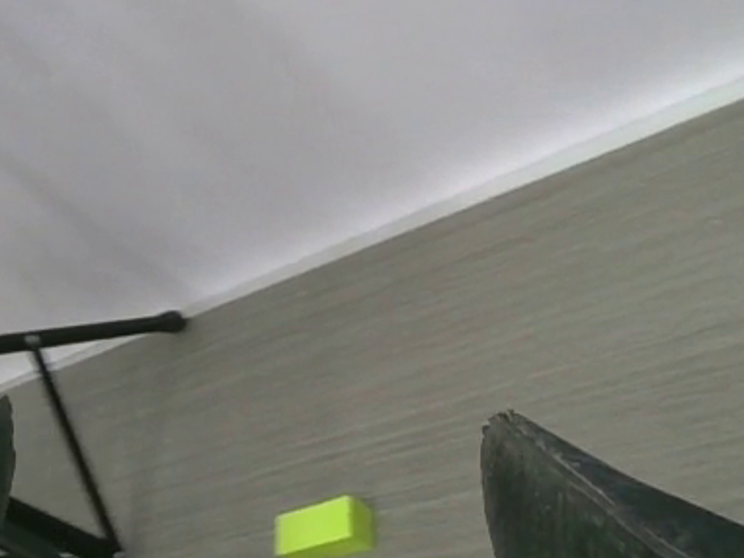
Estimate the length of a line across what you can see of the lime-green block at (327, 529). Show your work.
True size ~ 5.9 cm
Edge pixels: (274, 543), (374, 518)
Size in the image = sqrt((374 - 274)**2 + (543 - 518)**2) = 103 px
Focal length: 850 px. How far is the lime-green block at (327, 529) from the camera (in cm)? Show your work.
Depth = focal length * true size / size in the image = 850 * 5.9 / 103 = 48.7 cm
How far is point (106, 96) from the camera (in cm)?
54.8
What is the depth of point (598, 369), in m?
0.44
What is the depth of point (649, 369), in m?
0.42
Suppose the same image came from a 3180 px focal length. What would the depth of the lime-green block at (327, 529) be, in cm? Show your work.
Depth = focal length * true size / size in the image = 3180 * 5.9 / 103 = 182.2 cm
